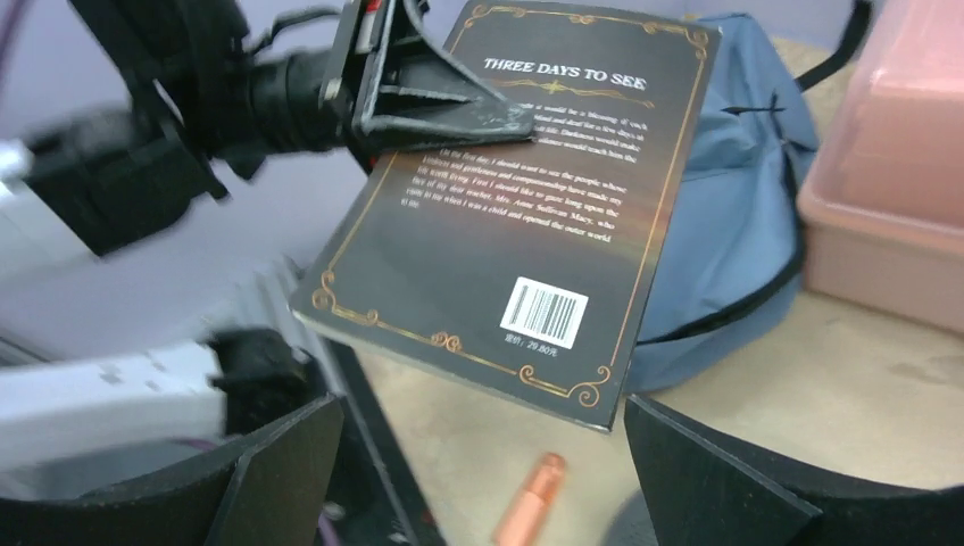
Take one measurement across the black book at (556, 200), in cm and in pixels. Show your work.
True size ≈ 13.8 cm
Opposite edges: (393, 154), (665, 231)
Size in the image = √((665 − 393)² + (231 − 154)²) = 283 px
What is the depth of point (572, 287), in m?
0.21
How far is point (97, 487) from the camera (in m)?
0.54
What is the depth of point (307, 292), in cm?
22.6
